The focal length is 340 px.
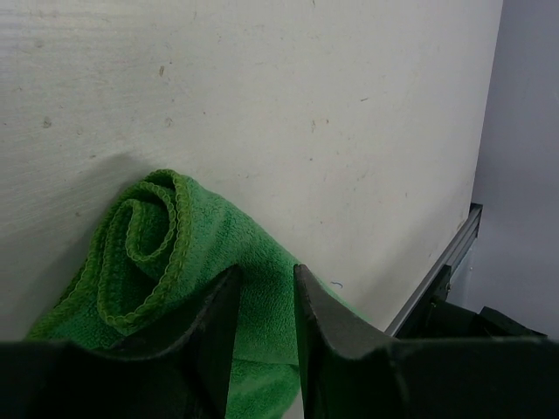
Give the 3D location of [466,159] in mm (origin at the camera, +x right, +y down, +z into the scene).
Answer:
(280, -82, 521)

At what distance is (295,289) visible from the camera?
0.402 ft

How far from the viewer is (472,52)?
1.388 ft

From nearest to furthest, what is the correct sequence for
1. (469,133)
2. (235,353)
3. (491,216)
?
(235,353) → (469,133) → (491,216)

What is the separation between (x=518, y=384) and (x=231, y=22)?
6.20 inches

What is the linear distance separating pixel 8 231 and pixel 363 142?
221 mm

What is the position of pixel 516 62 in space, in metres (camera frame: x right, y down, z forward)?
(0.370, -0.240, 0.538)

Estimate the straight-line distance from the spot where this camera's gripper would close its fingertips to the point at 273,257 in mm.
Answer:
9

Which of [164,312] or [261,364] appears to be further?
[261,364]

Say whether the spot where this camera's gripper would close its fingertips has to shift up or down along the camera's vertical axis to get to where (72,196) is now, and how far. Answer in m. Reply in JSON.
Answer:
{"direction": "up", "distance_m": 0.030}

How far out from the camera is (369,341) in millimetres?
70

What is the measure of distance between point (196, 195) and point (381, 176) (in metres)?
0.208

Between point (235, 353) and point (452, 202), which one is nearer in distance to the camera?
point (235, 353)

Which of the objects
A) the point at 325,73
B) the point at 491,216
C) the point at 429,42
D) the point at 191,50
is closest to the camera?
the point at 191,50

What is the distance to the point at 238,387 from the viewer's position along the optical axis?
0.166m

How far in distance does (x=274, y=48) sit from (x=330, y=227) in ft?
0.423

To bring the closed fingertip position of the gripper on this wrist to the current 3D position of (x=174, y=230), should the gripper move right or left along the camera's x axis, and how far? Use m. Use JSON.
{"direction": "left", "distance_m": 0.029}

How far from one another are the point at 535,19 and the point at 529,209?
1.030 ft

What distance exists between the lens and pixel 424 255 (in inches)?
18.24

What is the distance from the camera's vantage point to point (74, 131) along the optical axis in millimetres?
110

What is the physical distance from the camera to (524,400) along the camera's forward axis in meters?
0.030

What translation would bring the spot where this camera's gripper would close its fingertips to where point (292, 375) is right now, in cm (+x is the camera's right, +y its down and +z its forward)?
(1.2, 7.1, 5.0)

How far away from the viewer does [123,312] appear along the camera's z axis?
116mm

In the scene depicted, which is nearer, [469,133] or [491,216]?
[469,133]

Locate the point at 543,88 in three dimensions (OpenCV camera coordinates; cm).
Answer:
(40.8, -19.6, 53.1)

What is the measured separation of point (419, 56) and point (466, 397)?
12.99 inches

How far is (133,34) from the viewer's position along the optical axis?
0.383ft
